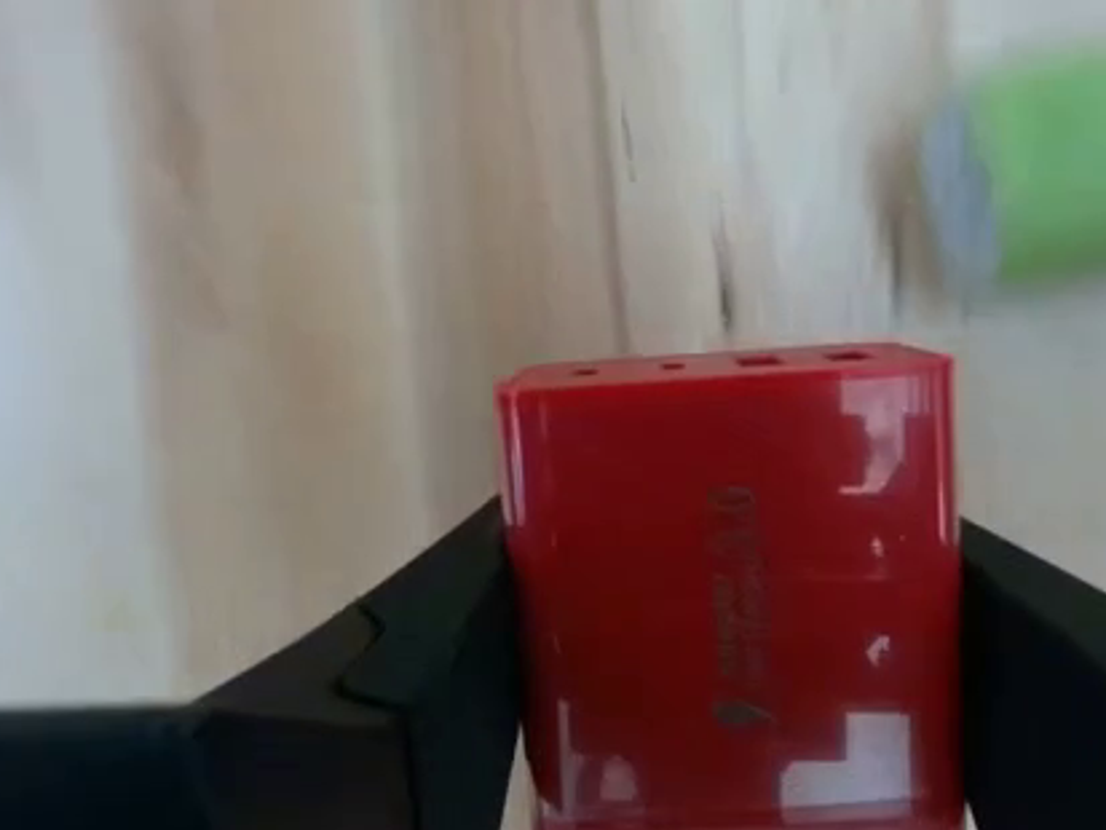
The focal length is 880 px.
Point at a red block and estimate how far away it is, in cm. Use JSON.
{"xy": [721, 585], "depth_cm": 8.1}
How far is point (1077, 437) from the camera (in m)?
0.130
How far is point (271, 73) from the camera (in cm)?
13.1
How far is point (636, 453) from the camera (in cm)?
8.1
